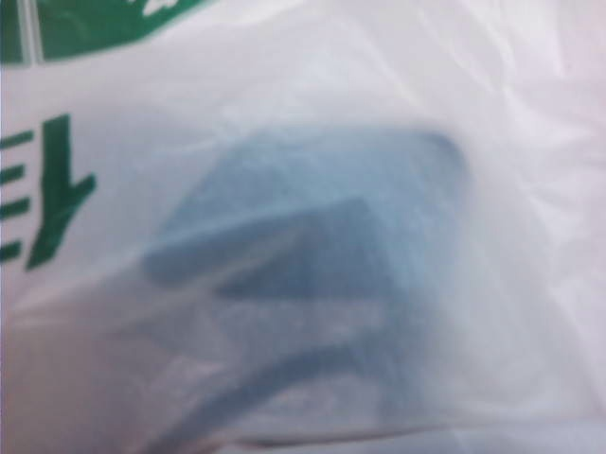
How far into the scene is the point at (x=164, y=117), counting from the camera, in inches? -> Roughly 9.6 inches.
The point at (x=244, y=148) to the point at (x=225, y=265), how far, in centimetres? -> Close to 6.7 centimetres.
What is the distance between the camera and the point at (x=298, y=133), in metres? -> That's 0.236 metres.
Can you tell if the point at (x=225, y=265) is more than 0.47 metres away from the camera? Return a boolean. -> False
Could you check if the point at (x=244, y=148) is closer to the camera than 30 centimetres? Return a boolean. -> True
